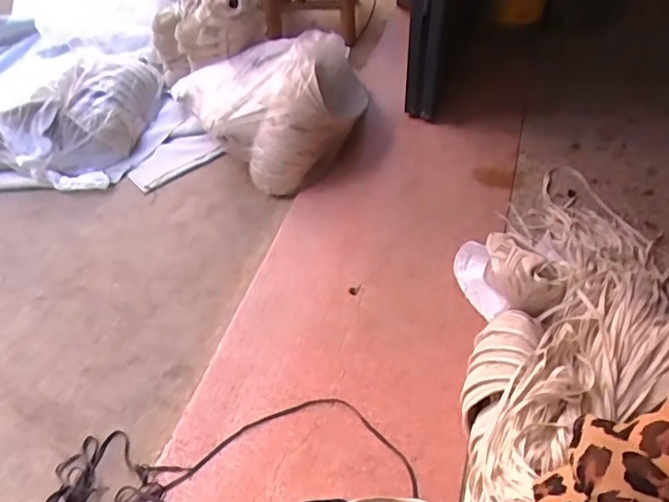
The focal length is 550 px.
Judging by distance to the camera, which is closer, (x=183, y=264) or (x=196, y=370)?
(x=196, y=370)

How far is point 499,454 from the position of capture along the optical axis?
71.9cm

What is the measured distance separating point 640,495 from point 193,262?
1.061m

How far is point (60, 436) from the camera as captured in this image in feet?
3.169

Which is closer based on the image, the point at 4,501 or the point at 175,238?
the point at 4,501

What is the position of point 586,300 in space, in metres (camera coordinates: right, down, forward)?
(0.437, 0.085, 0.952)

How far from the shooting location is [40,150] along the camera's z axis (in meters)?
1.422

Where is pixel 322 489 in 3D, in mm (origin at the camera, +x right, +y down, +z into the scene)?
(-20, 379, 869)

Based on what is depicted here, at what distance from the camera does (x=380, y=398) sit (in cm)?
98.5

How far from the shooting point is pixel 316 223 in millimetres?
1272

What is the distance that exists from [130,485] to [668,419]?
835 millimetres

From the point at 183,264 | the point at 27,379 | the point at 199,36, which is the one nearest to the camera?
the point at 27,379

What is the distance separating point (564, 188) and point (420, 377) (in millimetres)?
699

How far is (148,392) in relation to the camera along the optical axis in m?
1.014

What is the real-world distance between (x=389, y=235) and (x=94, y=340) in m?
0.656

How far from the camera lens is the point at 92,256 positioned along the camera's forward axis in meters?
1.270

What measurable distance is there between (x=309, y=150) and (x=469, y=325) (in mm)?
563

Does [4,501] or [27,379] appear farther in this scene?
[27,379]

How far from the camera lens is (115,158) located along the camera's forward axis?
4.879ft

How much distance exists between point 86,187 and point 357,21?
3.728 ft

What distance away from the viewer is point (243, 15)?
1.439 meters

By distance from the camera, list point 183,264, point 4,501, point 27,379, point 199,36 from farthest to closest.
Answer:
1. point 199,36
2. point 183,264
3. point 27,379
4. point 4,501

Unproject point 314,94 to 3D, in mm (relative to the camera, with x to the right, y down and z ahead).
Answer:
(-46, -362, 1269)
